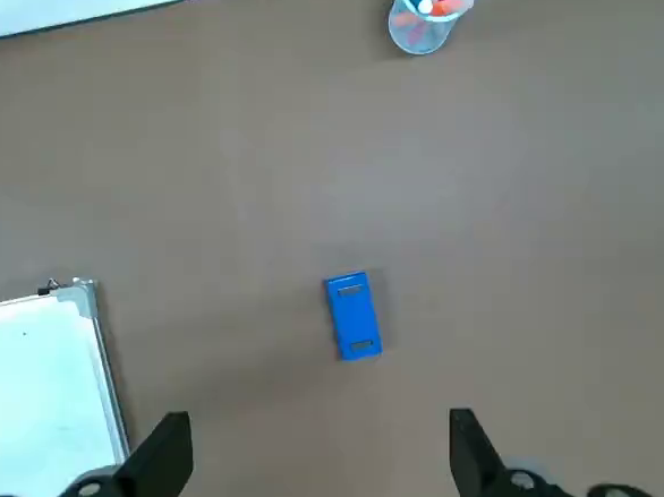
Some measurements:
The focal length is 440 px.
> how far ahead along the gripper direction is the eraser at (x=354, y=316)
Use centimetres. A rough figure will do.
Estimated 40 centimetres.
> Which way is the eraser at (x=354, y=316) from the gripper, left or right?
Should be right.
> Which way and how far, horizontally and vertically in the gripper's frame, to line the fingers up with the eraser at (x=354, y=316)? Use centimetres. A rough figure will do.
Shift 1 centimetre right and 6 centimetres down.
